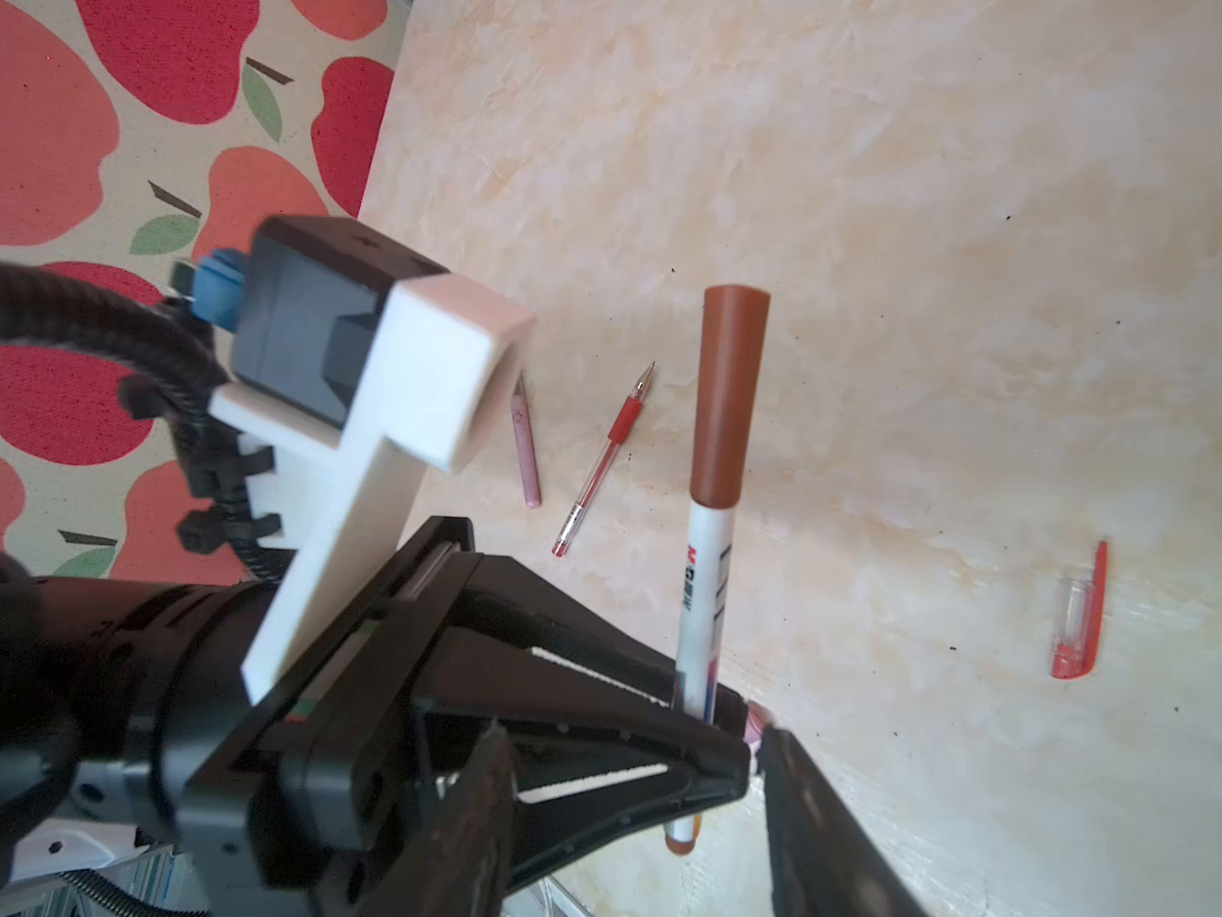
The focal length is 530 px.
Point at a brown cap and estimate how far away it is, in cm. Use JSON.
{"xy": [735, 310], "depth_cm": 9.8}
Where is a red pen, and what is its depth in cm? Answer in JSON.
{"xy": [640, 389], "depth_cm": 34.7}
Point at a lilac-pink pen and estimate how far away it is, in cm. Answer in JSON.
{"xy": [523, 415], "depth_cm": 40.6}
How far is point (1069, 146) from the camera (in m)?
0.235
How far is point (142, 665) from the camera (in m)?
0.130
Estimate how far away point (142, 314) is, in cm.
8.8
